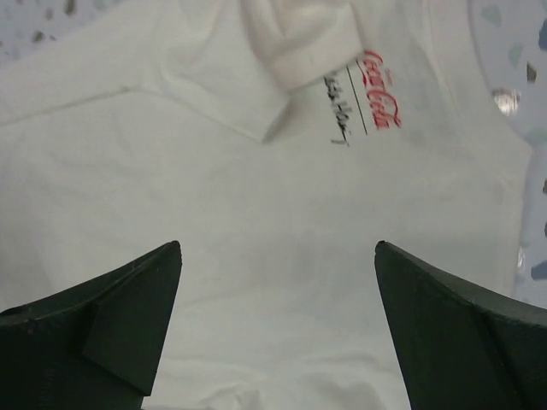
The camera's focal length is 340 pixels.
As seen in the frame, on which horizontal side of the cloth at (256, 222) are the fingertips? right
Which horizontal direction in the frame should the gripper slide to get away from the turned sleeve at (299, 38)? left
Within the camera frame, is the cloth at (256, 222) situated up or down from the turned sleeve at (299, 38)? down
